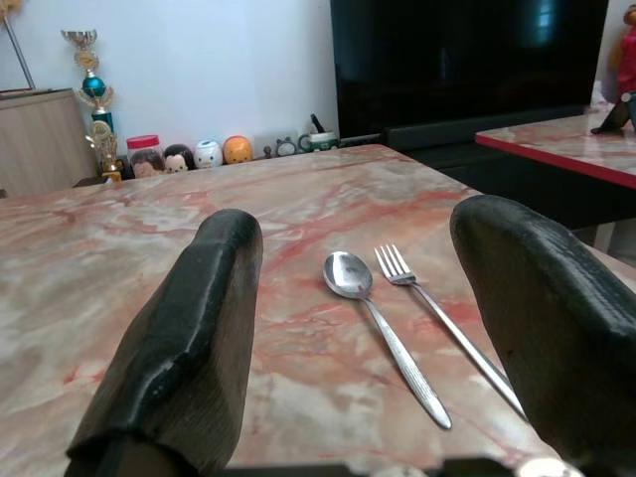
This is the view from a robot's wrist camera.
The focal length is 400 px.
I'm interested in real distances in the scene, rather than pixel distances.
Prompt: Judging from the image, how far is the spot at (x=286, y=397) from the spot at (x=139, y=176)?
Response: ~1.222 m

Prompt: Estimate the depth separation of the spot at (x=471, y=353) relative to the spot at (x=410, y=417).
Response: ~0.040 m

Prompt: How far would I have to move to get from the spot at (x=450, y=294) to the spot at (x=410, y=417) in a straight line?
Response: ~0.131 m

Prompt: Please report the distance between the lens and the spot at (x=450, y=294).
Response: ~0.328 m

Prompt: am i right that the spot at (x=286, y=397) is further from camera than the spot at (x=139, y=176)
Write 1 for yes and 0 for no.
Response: 0

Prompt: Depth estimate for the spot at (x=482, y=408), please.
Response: ~0.224 m

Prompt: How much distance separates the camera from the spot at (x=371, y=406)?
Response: ~0.234 m

